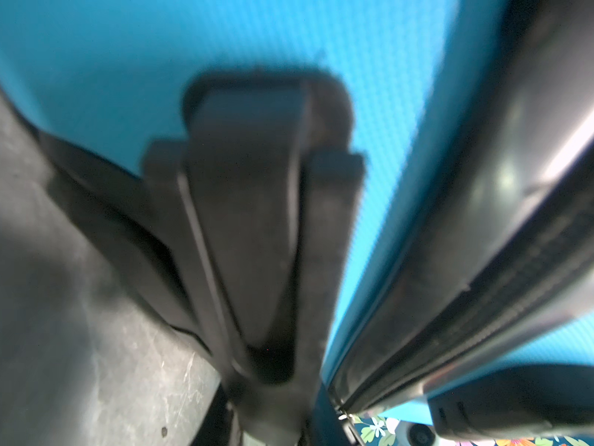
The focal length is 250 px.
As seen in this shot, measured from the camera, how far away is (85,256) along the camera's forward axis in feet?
0.240

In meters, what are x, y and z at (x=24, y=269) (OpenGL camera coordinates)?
(-0.068, -0.011, -0.056)

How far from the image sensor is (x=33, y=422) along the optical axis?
5.9 cm

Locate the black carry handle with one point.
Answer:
(251, 239)

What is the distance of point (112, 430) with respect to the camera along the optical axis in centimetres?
8.7

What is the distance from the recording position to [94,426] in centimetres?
7.9

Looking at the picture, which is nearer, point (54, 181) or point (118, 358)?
point (54, 181)

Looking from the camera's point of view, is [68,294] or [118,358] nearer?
[68,294]

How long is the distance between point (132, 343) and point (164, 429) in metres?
0.060

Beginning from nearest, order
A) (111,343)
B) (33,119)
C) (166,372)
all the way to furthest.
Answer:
(33,119) → (111,343) → (166,372)

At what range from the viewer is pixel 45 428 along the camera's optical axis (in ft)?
0.205

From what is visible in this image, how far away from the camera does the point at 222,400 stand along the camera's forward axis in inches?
2.76

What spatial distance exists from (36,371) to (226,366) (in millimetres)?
51

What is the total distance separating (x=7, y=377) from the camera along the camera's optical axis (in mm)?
53

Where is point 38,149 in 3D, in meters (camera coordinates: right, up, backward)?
(-0.065, 0.017, -0.057)

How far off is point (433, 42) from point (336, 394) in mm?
135

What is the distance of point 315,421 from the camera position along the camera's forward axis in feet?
0.212

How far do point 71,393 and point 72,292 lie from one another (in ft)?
0.097
